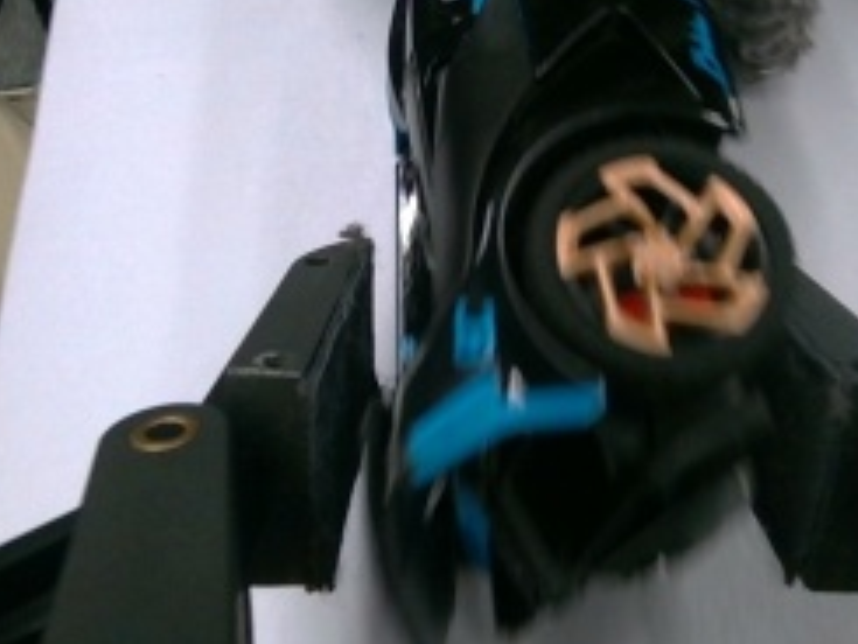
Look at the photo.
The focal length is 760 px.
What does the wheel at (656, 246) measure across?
19mm
